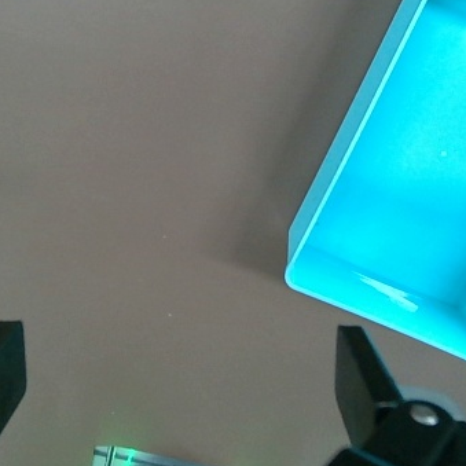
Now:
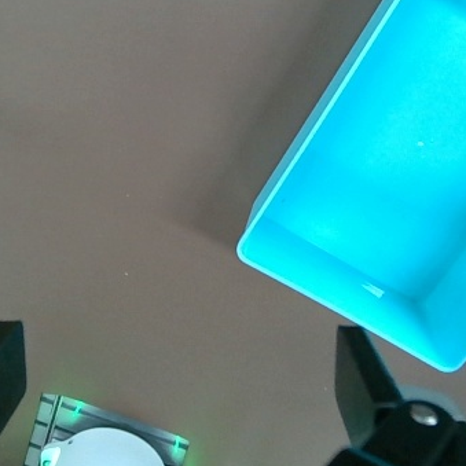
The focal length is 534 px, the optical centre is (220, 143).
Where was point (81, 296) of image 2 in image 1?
[127, 342]
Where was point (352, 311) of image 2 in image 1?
[400, 323]
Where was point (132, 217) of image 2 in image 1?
[171, 258]
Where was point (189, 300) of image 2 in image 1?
[234, 333]
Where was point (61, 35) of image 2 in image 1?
[85, 88]
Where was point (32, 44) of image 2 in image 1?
[58, 100]
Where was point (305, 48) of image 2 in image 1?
[323, 75]
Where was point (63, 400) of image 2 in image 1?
[116, 451]
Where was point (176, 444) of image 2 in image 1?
out of view
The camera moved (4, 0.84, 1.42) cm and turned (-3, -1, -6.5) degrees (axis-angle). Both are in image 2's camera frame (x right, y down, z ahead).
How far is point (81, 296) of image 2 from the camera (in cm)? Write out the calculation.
Same point in image 1: (127, 342)
Lens distortion: small
With the camera's turn undone = (127, 342) rotated by (3, 1, 6.5) degrees = (118, 299)
Shift in x = 118 - 81 = 37 px
Pixels from centre = 118 - 220 = -102 px
Depth = (focal length · move right - pixels from centre · move ahead) / shift = (534 · 4 - (-102) · 1.42) / 37 = (2136 - (-144.84)) / 37 = 2280.84 / 37 = 61.6 cm
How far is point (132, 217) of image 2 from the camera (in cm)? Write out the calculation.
Same point in image 1: (171, 258)
Lens distortion: small
With the camera's turn undone = (171, 258) rotated by (3, 1, 6.5) degrees = (170, 223)
Shift in x = 170 - 132 = 38 px
Pixels from centre = 170 - 220 = -50 px
Depth = (focal length · move right - pixels from centre · move ahead) / shift = (534 · 4 - (-50) · 1.42) / 38 = (2136 - (-71)) / 38 = 2207 / 38 = 58.1 cm
